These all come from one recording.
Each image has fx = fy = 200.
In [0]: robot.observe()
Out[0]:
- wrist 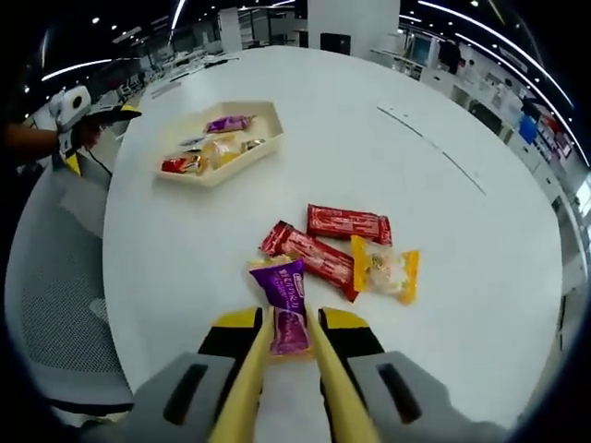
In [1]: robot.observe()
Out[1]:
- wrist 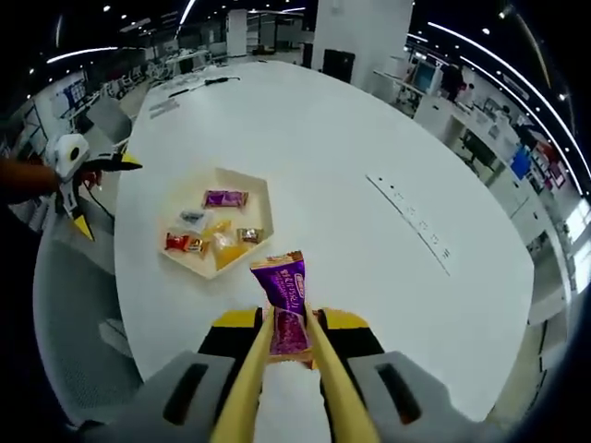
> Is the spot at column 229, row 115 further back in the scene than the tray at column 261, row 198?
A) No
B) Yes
B
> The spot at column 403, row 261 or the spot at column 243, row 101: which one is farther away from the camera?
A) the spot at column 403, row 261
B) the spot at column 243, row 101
B
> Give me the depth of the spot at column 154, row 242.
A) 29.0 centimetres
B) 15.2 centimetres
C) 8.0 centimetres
A
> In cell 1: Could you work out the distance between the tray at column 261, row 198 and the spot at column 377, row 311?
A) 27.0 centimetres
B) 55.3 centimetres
A
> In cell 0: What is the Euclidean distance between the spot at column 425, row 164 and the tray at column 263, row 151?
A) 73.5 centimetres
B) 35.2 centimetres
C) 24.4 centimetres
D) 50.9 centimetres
C
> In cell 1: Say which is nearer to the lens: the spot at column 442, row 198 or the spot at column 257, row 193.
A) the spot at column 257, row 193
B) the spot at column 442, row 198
A
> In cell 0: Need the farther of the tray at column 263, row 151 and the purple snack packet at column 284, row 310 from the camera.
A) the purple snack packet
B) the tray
B
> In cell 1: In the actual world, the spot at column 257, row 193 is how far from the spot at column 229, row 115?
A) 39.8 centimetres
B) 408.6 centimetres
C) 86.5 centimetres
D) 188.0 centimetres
A
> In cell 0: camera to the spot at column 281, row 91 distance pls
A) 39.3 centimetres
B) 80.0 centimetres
A
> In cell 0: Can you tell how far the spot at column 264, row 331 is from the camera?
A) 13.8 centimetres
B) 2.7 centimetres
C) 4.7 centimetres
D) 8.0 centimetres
D
